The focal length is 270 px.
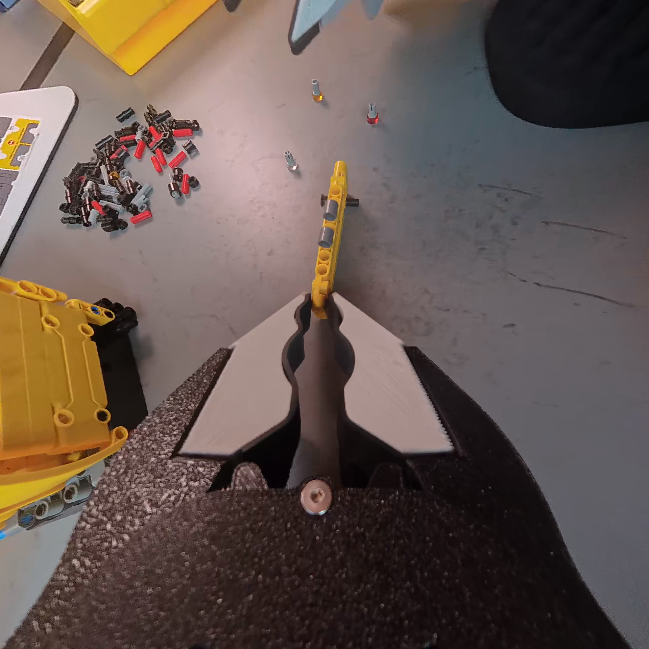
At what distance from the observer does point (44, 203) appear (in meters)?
0.236

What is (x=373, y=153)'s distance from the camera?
7.23 inches

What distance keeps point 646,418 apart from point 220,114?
1.073 feet

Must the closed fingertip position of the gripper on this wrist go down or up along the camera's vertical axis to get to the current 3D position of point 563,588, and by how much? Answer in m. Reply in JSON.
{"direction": "down", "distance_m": 0.058}

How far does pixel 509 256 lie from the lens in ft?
0.486

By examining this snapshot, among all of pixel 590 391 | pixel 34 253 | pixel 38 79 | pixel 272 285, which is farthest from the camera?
pixel 38 79

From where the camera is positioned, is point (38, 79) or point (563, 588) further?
point (38, 79)

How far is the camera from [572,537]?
0.112m

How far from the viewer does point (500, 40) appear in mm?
170

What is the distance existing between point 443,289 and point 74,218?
0.280 meters

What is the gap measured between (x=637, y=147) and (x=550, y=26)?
0.086 m

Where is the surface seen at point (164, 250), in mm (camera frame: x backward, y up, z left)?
(-197, 53, 116)

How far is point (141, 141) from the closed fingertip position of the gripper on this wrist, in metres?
0.219

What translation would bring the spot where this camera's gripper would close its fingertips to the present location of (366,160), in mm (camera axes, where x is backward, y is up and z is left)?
(-31, 96, -28)

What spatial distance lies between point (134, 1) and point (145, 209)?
172mm

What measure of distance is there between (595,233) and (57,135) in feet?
1.386

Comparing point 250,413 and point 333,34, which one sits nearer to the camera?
point 250,413

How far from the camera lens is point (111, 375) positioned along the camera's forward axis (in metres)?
0.153

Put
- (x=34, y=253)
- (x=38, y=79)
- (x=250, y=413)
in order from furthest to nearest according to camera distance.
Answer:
(x=38, y=79) → (x=34, y=253) → (x=250, y=413)

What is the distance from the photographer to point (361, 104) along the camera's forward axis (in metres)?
0.197

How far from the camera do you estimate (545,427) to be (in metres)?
0.124

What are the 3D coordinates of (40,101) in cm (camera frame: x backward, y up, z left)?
(-27.1, 22.3, 28.4)

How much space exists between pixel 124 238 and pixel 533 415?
0.931 ft

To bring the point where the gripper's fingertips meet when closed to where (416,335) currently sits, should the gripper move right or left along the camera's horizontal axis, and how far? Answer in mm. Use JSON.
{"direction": "right", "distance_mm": 49}

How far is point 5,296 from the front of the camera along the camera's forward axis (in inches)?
4.58

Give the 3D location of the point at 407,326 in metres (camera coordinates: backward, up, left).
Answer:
(-0.149, -0.001, -0.046)
